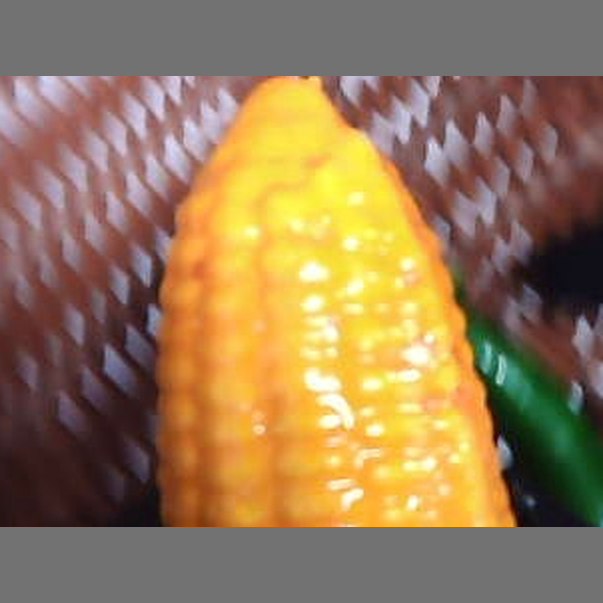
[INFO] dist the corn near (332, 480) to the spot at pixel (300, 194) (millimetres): 34
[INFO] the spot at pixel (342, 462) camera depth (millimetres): 99
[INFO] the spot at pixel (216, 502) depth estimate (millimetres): 100
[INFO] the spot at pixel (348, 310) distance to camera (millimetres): 104
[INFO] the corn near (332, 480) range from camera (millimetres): 98
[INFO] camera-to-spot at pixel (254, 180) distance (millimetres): 112
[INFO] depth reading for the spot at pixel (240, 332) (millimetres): 103
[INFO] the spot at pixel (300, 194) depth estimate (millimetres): 109
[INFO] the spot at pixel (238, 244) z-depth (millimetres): 106
